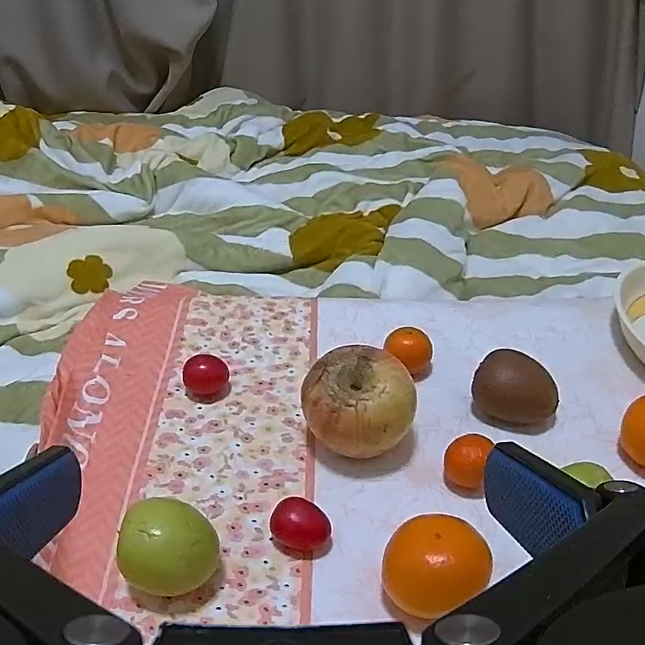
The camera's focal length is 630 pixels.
If the arm picks up the red cherry tomato near <300, 525> and sets it down on the green apple near <168, 544>, is its sideways motion in the image rightward?
no
Starting at the green apple near <168, 544> and applying the offset to the red cherry tomato near <300, 525> twice, on which side of the red cherry tomato near <300, 525> do you land, left or right?
right
